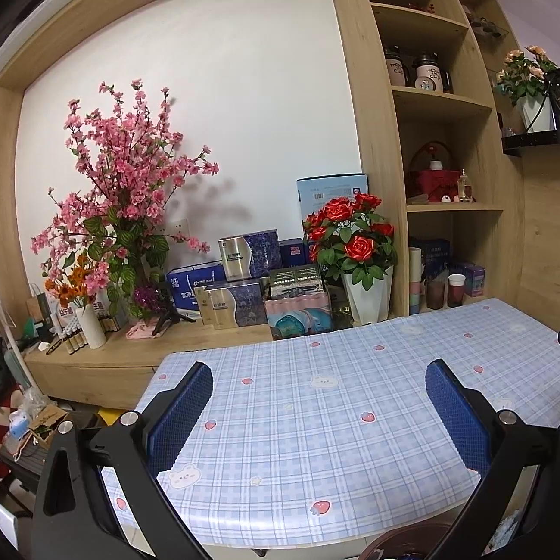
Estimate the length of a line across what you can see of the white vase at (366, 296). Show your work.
Actual size ≈ 13.6 cm
Edges: (349, 300), (390, 293)
Size in pixels = sqrt((390 - 349)^2 + (300 - 293)^2) = 42 px
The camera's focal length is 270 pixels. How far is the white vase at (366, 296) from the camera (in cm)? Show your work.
Distance from the camera = focal length * actual size / size in pixels = 270 * 13.6 / 42 = 87.4 cm
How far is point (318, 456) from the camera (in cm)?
38.7
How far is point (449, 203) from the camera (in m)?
0.763
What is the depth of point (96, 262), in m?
0.717
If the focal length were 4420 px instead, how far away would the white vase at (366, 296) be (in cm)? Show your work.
Distance from the camera = focal length * actual size / size in pixels = 4420 * 13.6 / 42 = 1431.2 cm
